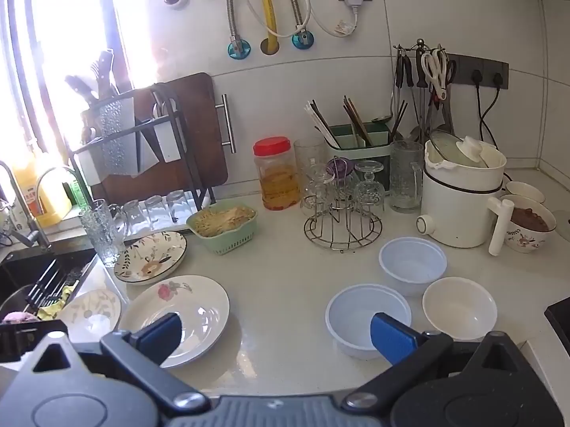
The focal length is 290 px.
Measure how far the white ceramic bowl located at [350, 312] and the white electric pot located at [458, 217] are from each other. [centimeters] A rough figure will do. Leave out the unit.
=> 28
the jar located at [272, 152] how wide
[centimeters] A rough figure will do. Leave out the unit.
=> 9
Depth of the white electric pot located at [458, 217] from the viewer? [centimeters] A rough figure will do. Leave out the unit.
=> 47
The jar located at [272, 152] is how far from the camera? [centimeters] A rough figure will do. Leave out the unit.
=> 67
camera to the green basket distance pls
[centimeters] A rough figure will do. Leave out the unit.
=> 59
